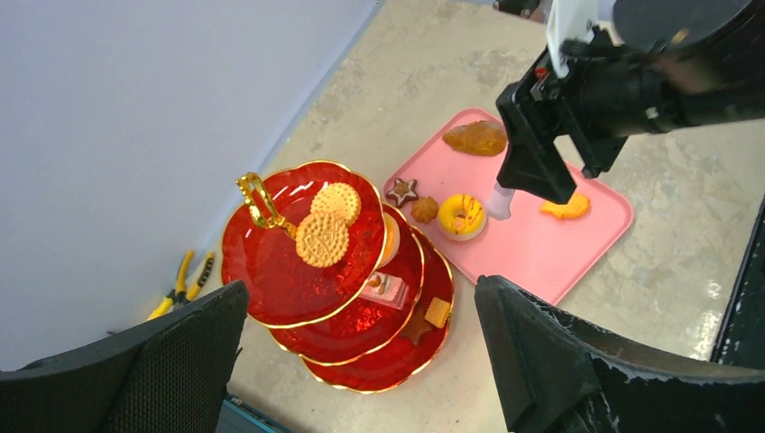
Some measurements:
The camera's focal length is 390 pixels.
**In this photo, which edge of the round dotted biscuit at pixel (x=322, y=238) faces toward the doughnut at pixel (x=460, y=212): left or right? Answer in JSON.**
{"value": "right"}

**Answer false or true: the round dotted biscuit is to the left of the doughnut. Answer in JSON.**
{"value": "true"}

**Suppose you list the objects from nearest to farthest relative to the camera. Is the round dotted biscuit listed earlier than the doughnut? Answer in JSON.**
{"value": "yes"}

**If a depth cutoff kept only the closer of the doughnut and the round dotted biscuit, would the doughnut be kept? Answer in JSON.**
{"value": "no"}

